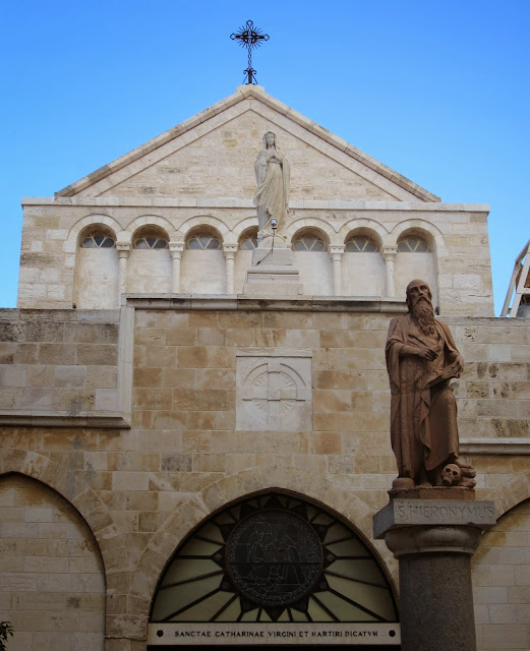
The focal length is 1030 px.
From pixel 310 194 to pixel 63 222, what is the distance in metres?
6.40

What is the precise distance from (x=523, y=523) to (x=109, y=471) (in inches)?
245

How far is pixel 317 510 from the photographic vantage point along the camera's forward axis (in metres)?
15.5

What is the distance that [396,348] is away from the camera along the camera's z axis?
10547mm

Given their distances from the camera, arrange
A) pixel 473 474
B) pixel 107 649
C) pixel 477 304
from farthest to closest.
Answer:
pixel 477 304 → pixel 107 649 → pixel 473 474

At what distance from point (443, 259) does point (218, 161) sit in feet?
21.2

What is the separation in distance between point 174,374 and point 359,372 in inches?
112

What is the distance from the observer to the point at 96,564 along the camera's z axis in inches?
584

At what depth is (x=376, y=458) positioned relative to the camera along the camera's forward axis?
15.5m

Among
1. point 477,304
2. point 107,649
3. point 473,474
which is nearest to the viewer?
point 473,474

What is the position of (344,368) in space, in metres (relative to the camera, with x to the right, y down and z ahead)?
(1.22, 0.67, 15.97)

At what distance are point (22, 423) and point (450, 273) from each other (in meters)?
13.8

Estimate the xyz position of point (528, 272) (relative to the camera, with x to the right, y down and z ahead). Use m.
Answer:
(7.19, -1.46, 28.23)

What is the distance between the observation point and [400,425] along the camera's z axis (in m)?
10.3

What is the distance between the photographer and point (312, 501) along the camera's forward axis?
15.3 metres

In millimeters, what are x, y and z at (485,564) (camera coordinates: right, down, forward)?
(3250, 3512, 15234)

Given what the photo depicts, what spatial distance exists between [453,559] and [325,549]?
5.77 m

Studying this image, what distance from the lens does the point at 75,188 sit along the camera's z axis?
2677cm

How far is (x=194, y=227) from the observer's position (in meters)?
26.2

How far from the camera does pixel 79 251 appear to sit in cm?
2627

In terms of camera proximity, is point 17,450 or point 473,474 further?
point 17,450

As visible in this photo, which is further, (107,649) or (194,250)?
(194,250)

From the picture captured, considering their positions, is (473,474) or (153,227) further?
(153,227)
